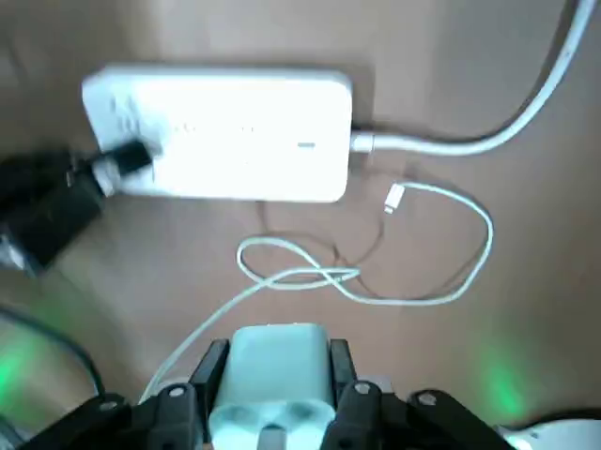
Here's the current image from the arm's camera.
- How far back from the lens is the teal phone charger @ (x=275, y=370)?
Options: 200 mm | 500 mm | 126 mm | 316 mm
- 126 mm
- how wide the strip @ (x=220, y=132) is?
Options: 94 mm | 204 mm | 43 mm
- 94 mm
- If you measured the strip @ (x=220, y=132) with a tape, what would you get along its longest side?
Options: 488 mm | 183 mm | 112 mm | 299 mm
- 183 mm
